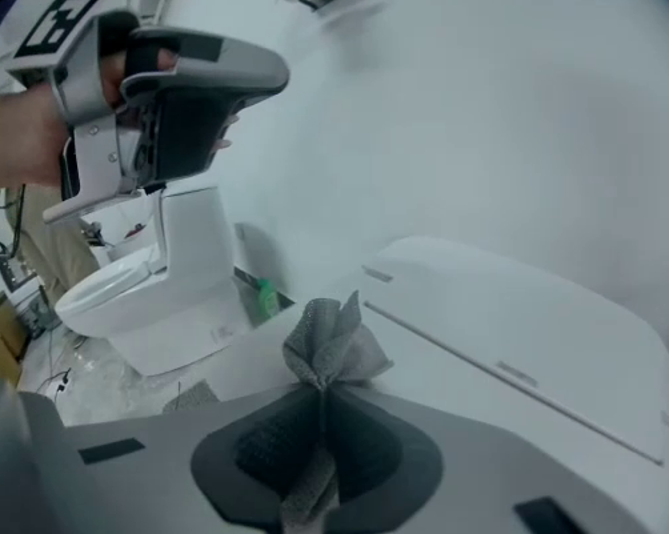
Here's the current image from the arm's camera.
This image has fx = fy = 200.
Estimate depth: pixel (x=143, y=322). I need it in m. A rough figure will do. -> around 0.52 m
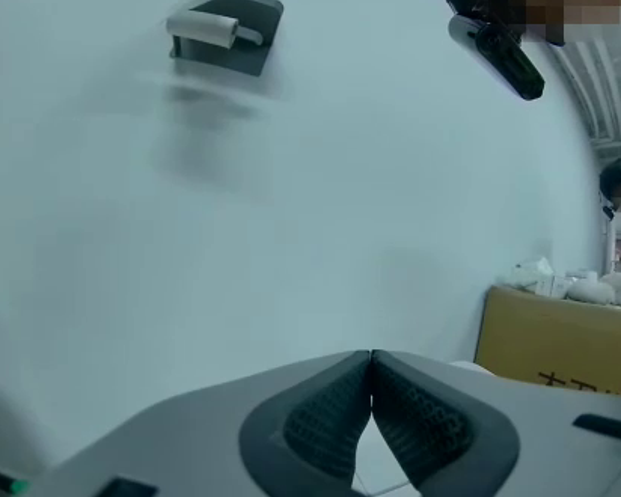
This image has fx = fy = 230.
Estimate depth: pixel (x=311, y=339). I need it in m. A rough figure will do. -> around 0.44 m
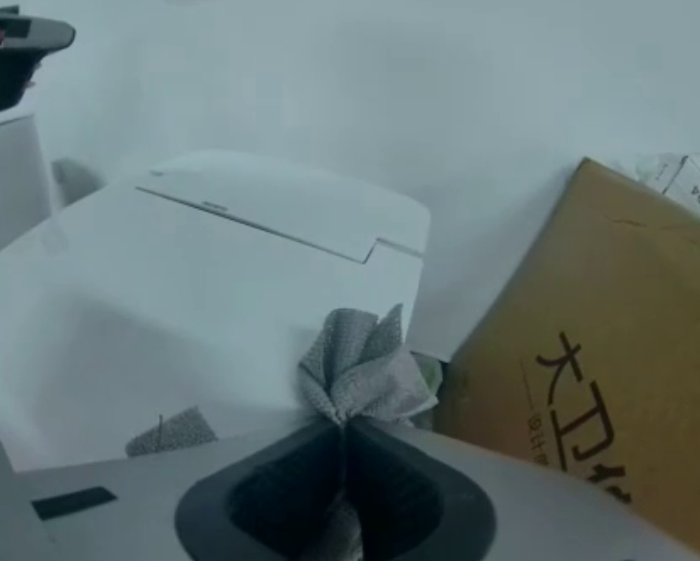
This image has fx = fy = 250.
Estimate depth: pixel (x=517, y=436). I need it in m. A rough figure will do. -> around 0.30 m
